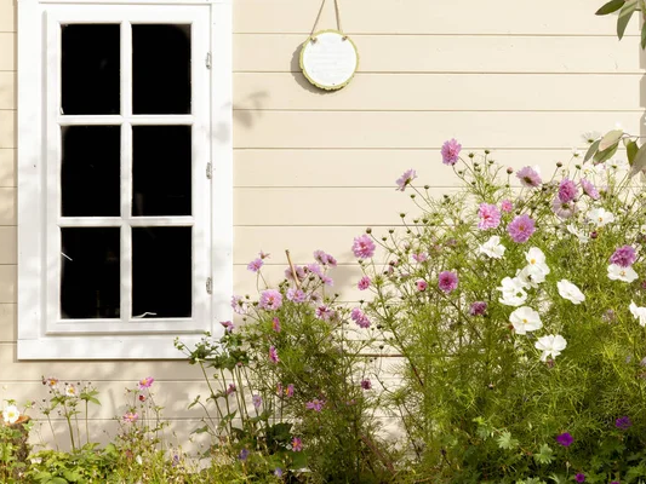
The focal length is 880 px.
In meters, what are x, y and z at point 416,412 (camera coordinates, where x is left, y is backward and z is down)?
(-0.37, -3.51, 0.68)

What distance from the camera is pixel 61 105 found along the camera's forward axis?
14.0ft

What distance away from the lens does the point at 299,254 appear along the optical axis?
421 cm

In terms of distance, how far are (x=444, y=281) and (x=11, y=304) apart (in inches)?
87.7

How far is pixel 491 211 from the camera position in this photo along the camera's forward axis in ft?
9.68

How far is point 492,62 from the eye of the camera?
4.26 metres

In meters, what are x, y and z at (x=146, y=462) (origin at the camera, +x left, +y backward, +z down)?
(0.75, -3.71, 0.93)

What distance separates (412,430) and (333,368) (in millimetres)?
506

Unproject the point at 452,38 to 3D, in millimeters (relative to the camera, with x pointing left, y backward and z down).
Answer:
(-628, -4259, -989)

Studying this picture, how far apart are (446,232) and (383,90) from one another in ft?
3.88

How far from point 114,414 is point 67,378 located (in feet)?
0.93

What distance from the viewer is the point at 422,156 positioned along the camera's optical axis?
13.9ft

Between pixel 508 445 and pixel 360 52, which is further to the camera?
pixel 360 52

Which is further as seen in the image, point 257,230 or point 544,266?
point 257,230

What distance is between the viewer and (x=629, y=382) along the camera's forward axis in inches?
113

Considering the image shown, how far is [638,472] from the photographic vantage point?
2794 mm

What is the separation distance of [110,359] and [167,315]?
34 cm

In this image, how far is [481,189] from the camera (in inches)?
137

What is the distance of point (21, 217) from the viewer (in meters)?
4.17

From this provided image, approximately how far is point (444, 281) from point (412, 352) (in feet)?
1.26

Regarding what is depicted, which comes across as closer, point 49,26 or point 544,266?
point 544,266
